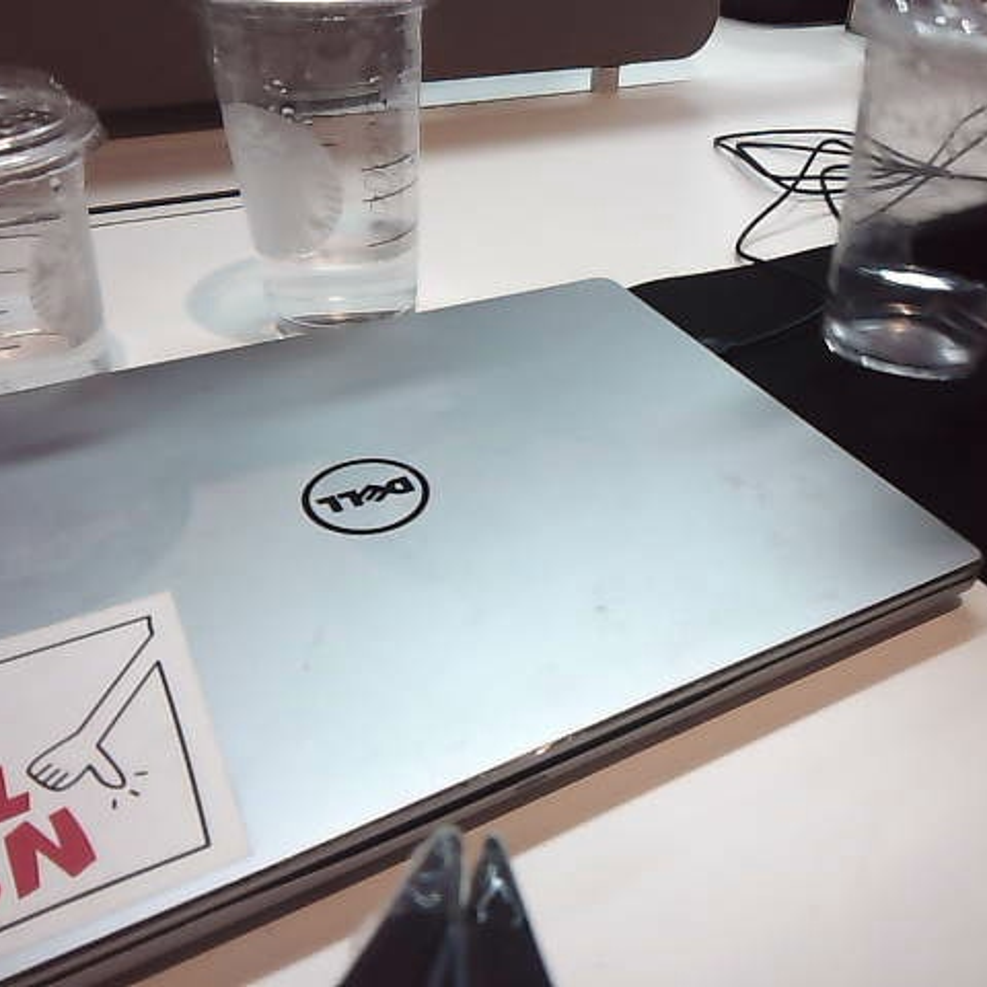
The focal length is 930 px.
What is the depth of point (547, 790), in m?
0.242
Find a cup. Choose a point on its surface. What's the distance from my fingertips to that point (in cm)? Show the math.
Where the fingertips would meet: pixel (469, 870), depth ≈ 9.5 cm
Cup: pixel (317, 77), depth ≈ 33.7 cm
Forward = object depth − fingertip depth = 33.7 − 9.5 = 24.2 cm
Right of the fingertips ≈ -7.8 cm
Down from the fingertips ≈ -18.8 cm
Total distance = √(forward² + right² + down²) = √(24.2² + (-7.8)² + (-18.8)²) = 31.6 cm
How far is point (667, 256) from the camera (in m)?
0.521
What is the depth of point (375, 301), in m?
0.403
